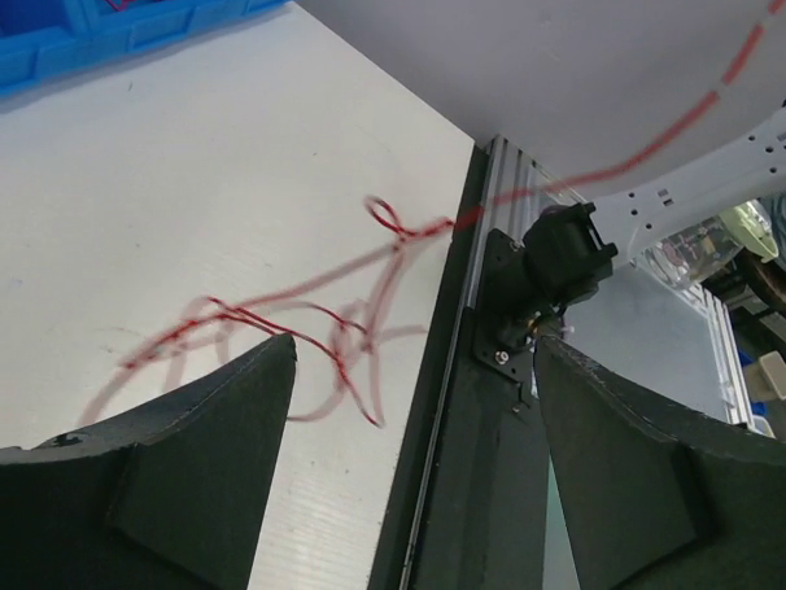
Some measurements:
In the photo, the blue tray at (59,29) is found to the left of the gripper.
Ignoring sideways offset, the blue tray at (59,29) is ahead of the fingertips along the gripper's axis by 0.289 meters.
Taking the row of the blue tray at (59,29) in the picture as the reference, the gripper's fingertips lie below it.
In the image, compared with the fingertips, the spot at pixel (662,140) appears higher.
